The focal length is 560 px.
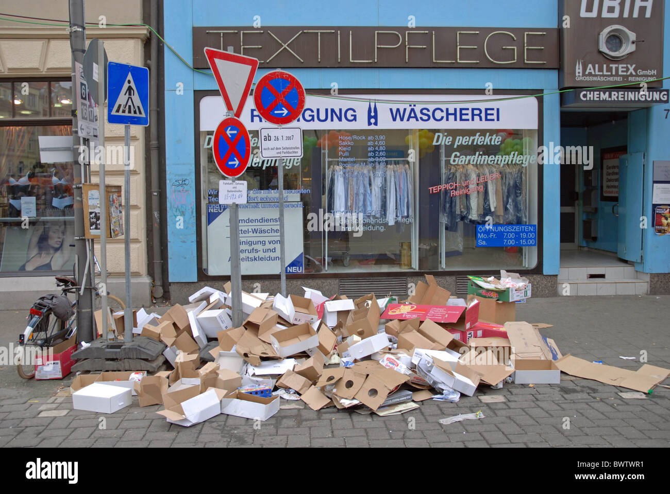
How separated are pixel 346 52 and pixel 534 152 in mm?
3486

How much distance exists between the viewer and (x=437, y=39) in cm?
895

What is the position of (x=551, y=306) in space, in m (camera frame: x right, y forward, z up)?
(3.36, 8.73, -0.92)

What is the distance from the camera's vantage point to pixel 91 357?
18.5 feet

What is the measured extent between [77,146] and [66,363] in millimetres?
2279

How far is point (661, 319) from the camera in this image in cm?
784

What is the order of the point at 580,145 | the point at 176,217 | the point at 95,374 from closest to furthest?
the point at 95,374 → the point at 176,217 → the point at 580,145

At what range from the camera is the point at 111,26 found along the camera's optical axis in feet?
28.6

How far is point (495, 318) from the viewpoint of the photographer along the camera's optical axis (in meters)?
6.72

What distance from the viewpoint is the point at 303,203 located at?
9180mm

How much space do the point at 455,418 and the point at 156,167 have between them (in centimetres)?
632

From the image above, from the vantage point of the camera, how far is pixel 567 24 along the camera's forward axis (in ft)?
29.2

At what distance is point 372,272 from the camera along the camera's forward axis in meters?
9.38

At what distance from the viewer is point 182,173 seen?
8.85 m

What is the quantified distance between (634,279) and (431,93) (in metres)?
4.76

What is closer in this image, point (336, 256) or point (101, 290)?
point (101, 290)

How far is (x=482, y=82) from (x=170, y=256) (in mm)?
5710

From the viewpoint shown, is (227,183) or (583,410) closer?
(583,410)

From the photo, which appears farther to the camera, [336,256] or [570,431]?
[336,256]

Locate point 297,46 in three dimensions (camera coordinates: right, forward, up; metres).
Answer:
(-0.59, 8.82, 3.15)

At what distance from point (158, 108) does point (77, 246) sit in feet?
12.0

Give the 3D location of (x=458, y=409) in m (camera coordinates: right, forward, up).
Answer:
(1.06, 4.82, -1.40)

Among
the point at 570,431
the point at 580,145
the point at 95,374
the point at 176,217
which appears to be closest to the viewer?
the point at 570,431
